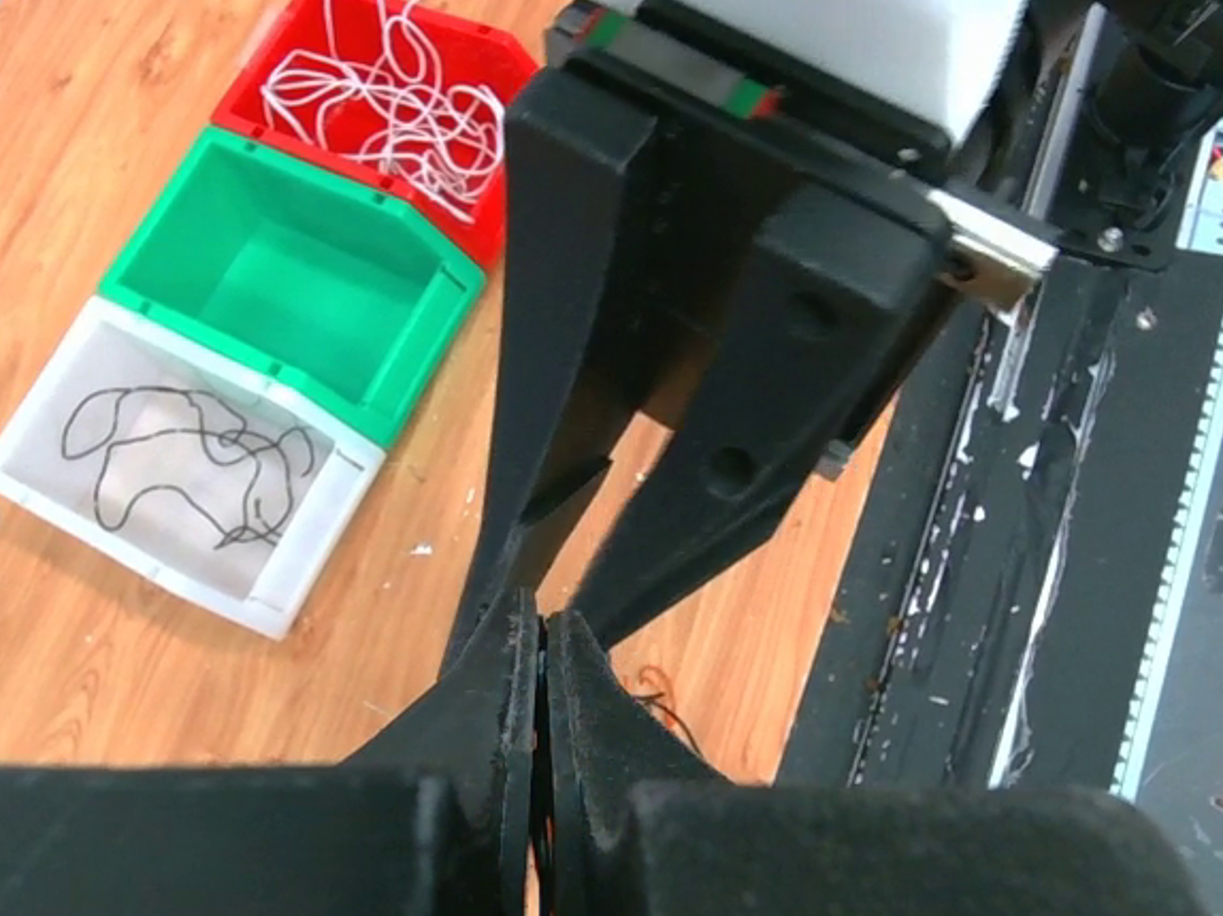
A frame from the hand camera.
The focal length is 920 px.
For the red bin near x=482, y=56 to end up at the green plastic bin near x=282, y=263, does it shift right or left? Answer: left
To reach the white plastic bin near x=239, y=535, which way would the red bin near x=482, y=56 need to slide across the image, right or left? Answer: left
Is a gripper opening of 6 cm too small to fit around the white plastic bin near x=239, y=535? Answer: Yes
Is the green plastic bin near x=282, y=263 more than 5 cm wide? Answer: Yes
